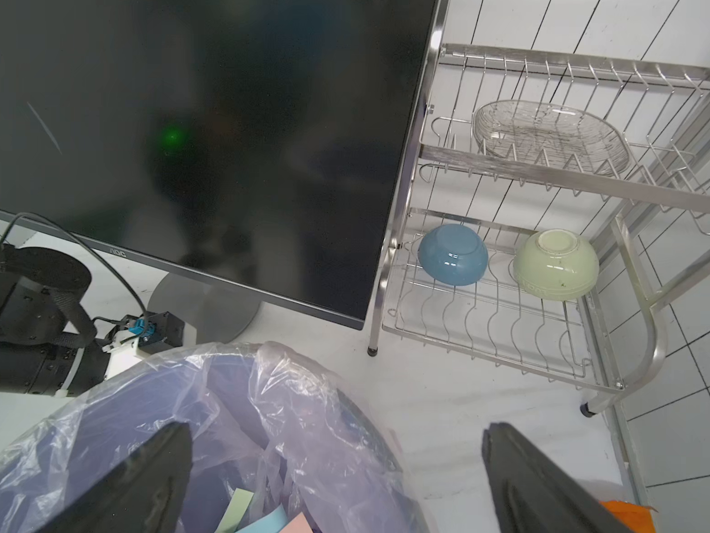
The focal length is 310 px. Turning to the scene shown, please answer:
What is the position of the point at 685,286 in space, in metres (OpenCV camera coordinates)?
(0.354, 0.020, 0.348)

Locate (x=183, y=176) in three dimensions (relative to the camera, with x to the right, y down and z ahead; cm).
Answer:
(-14.8, -7.2, 25.4)

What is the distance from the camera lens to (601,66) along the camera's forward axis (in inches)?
14.82

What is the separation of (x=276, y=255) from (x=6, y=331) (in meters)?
0.23

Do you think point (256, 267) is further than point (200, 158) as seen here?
Yes

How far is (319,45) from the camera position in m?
0.17

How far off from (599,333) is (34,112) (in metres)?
0.74

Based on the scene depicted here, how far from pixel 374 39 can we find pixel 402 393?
42.0 centimetres

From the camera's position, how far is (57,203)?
0.31m

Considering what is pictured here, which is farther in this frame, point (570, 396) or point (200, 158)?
point (570, 396)

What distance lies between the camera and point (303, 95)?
0.635ft

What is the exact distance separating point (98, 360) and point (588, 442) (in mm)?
606

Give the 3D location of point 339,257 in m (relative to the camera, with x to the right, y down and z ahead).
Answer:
(-0.015, -0.008, 0.275)

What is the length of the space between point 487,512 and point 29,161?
614 mm

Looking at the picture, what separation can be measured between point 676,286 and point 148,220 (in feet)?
1.86

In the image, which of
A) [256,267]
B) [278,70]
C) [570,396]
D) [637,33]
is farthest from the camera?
[570,396]

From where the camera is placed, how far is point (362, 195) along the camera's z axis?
230 mm

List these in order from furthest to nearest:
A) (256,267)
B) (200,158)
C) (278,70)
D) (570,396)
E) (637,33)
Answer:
1. (570,396)
2. (637,33)
3. (256,267)
4. (200,158)
5. (278,70)

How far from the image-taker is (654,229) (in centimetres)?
50.9

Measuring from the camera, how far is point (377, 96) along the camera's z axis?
185mm

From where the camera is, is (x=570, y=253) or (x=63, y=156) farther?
(x=570, y=253)

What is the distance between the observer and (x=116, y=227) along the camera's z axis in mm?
314

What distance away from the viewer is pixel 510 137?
349mm
